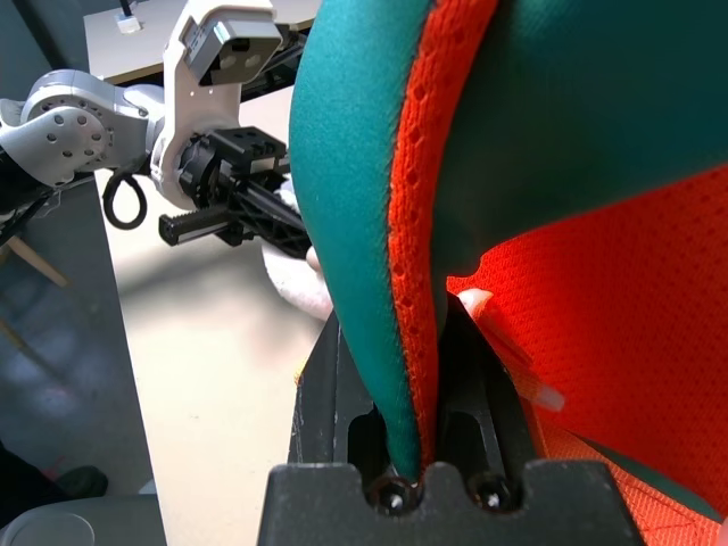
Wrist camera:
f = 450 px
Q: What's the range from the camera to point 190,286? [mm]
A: Close to 380 mm.
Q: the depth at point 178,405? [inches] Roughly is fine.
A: 11 in from the camera.
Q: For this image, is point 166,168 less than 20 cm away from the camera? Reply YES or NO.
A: NO
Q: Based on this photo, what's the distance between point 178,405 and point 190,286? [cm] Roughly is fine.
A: Looks like 12 cm.
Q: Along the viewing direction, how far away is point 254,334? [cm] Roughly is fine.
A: Looks like 32 cm.
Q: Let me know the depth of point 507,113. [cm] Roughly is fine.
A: Its depth is about 7 cm.
